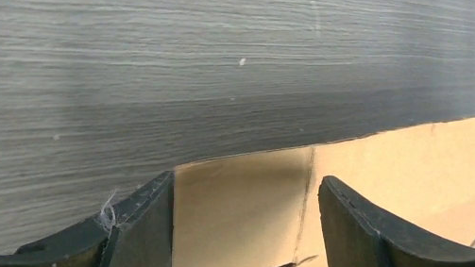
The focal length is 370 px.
Question: Report fingertip-to-cardboard located at (455,177) range. No need to be exact. Write numbers in words.
Answer: seventeen centimetres

